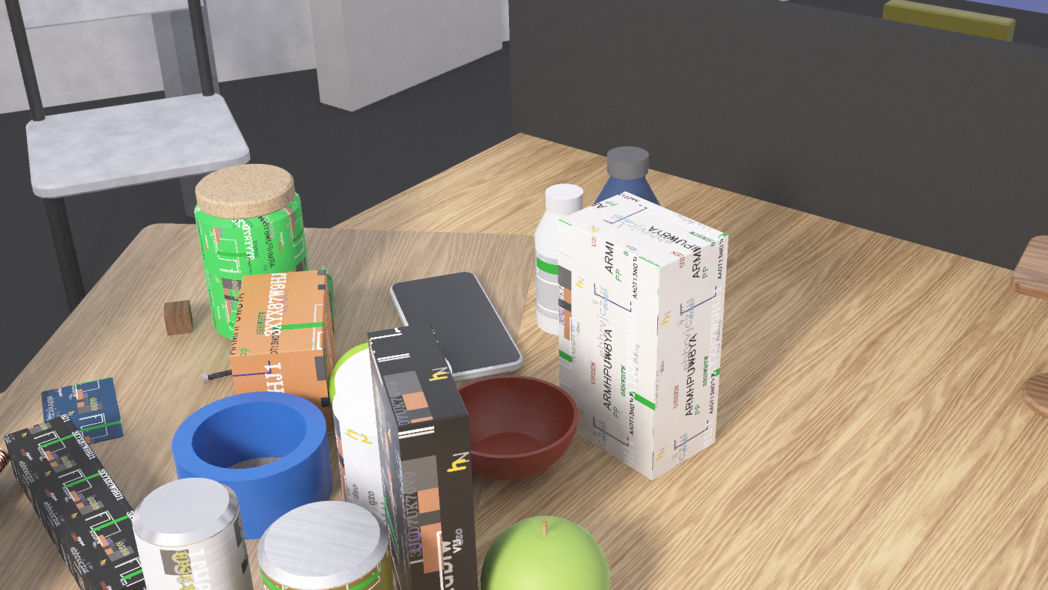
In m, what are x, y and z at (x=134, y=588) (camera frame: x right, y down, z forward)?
(-0.229, 0.172, 0.729)

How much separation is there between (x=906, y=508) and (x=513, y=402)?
0.920 feet

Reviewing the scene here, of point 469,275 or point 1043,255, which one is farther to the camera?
point 469,275

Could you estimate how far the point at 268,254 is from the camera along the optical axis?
0.979 meters

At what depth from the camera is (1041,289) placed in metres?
0.852

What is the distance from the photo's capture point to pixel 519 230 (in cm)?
119.4

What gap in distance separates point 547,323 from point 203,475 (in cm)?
33.5

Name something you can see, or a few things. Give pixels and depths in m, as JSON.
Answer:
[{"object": "bowl", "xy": [517, 425], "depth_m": 0.902}, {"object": "block", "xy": [178, 317], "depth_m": 1.031}]

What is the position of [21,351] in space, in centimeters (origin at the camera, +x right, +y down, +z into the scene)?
(-114.0, 12.8, 281.6)

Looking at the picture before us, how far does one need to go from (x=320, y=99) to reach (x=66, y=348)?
10.516ft

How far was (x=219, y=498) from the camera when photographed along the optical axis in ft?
2.086

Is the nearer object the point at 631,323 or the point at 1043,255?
the point at 631,323

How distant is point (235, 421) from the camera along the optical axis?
866 mm

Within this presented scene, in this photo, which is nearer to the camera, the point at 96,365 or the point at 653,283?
the point at 653,283

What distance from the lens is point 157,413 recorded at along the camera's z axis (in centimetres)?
93.8

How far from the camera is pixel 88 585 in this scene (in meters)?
0.736

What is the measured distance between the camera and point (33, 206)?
3.492 metres

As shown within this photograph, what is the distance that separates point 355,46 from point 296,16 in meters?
0.471
